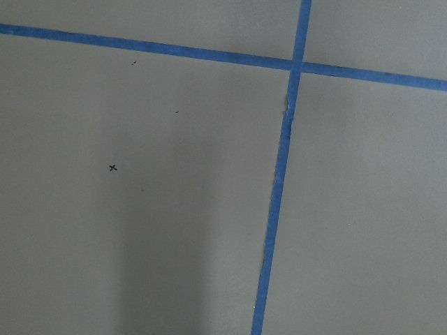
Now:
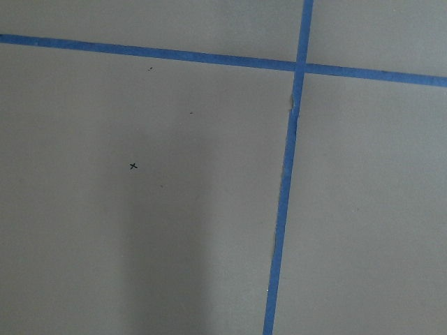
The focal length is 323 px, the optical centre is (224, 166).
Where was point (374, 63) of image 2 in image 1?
[377, 64]
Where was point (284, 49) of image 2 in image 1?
[280, 46]
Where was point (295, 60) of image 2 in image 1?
[291, 58]
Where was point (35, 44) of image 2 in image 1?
[10, 33]
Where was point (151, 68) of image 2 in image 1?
[134, 63]
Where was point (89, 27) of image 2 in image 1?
[69, 16]
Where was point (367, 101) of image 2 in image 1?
[367, 105]
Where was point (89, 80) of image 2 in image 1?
[66, 74]
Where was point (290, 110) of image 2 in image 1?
[284, 112]
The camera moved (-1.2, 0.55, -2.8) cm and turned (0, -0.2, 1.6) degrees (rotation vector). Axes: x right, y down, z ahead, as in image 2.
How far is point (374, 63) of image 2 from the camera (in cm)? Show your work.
Same point in image 1: (377, 64)
Lens distortion: small
With the camera's turn undone = (377, 64) rotated by (0, 0.2, -1.6) degrees = (375, 60)
Disparity in y = 60 - 63 = -3 px, too small to triangulate
Depth: about 34.5 cm
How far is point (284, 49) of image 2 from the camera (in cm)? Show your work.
Same point in image 1: (280, 46)
Lens distortion: small
With the camera's turn undone = (280, 46) rotated by (0, 0.2, -1.6) degrees = (278, 44)
Disparity in x = 278 - 284 = -6 px, too small to triangulate
Depth: about 34.7 cm
